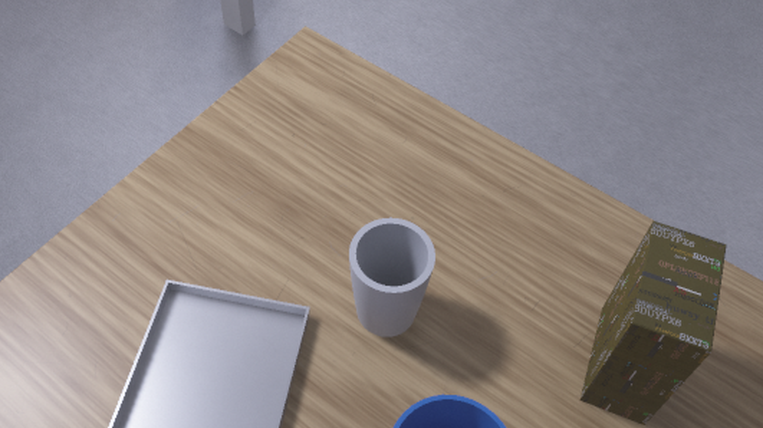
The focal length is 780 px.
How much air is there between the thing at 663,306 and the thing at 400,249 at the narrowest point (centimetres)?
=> 13
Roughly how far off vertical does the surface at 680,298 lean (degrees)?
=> 90
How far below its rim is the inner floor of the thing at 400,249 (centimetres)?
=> 8
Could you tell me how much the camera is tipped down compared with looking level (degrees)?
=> 56
